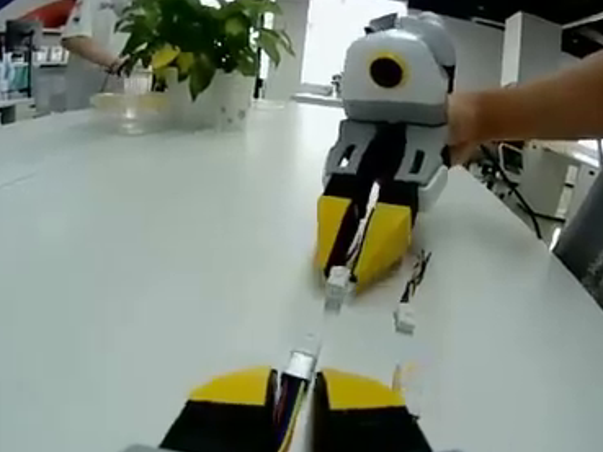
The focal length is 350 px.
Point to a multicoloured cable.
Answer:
[285,410]

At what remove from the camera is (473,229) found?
30.8cm

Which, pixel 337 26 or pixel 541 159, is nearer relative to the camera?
pixel 541 159

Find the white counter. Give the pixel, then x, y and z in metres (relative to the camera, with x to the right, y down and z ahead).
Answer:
(25,276), at (-0.163, 0.032, 0.154)

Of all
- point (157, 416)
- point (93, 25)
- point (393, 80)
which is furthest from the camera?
point (93, 25)

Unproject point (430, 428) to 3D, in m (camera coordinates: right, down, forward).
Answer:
(0.048, 0.077, 0.107)

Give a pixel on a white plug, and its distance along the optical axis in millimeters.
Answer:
(407, 320), 163 millimeters

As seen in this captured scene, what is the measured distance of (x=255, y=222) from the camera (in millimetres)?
267

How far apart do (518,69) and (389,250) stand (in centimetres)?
535.0

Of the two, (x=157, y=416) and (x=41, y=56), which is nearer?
(x=157, y=416)

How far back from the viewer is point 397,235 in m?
0.185

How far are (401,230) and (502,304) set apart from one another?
0.087 metres

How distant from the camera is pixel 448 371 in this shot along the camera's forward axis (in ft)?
0.447

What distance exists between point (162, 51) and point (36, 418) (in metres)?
0.616

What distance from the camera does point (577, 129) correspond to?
24.5 cm

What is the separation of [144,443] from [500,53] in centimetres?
645.2

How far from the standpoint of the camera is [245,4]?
59.9 cm

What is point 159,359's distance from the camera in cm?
12.7

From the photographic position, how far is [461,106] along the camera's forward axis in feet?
0.885

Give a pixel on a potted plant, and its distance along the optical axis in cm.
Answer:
(200,46), 57.8 cm

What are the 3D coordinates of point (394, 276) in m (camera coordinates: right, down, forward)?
(0.059, 0.032, 0.213)
